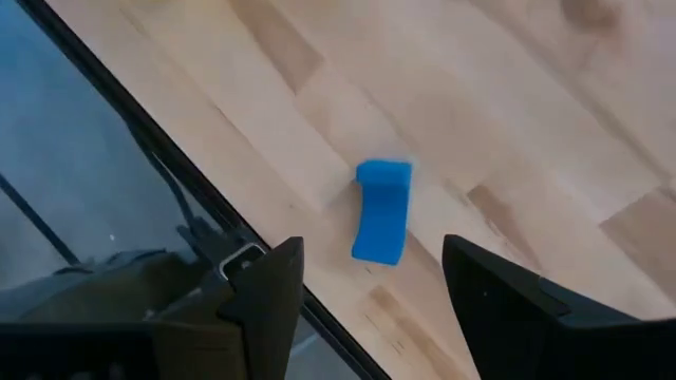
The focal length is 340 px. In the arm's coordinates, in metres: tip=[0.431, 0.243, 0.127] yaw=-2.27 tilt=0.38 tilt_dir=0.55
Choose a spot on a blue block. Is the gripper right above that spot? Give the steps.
Blue block: pixel (383, 175)
Going straight down, the gripper lands at: (430, 176)
Offset right in the picture ≈ -0.025 m
Offset up in the picture ≈ 0.004 m
Picture right, in the arm's axes = (cos(yaw), sin(yaw)) = (cos(-2.27), sin(-2.27)) = (-0.644, -0.765)
Picture up, in the arm's axes = (-sin(yaw), cos(yaw)) = (0.765, -0.644)
Move = offset right * picture right + offset up * picture up = -0.025 * (-0.644, -0.765) + 0.004 * (0.765, -0.644) = (0.019, 0.017) m
New position = tip + move = (0.431, 0.243) + (0.019, 0.017) = (0.450, 0.260) m
Distance to move = sqrt(0.019^2 + 0.017^2) = 0.025 m
Lined up (within 0.02 m)? 0.025 >= 0.02, so no
